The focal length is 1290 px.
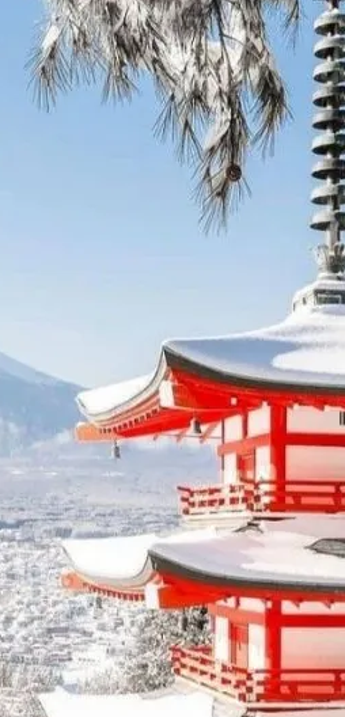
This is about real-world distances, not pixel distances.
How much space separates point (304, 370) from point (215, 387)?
0.69 meters

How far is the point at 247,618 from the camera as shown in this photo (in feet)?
34.6

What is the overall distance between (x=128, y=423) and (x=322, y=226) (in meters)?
2.74

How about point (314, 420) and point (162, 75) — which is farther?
point (314, 420)

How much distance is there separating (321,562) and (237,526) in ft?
3.06

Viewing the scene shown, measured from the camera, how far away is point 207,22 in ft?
12.7

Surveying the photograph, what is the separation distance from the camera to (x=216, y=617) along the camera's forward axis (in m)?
11.7

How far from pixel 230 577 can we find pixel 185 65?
611 centimetres

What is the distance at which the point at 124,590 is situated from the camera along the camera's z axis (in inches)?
471

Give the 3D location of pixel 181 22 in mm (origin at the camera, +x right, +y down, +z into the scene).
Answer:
(26, -1009, 3914)

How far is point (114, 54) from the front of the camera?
13.2 ft

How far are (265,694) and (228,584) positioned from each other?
105 cm

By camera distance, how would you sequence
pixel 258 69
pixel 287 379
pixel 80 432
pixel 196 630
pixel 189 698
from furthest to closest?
pixel 196 630, pixel 80 432, pixel 189 698, pixel 287 379, pixel 258 69

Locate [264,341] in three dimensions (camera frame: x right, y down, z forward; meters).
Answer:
(0.73, -0.13, 10.31)

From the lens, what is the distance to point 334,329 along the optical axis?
10827 millimetres

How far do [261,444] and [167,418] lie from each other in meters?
1.80

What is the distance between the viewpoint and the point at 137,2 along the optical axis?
12.8 ft

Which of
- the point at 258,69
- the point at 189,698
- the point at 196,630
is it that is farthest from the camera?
the point at 196,630

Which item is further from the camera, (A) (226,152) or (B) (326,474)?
(B) (326,474)

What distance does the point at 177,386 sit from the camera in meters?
10.1

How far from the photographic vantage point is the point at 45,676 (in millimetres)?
63944

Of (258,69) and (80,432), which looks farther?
(80,432)

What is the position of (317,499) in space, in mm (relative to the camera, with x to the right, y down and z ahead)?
(1148, 1116, 10281)
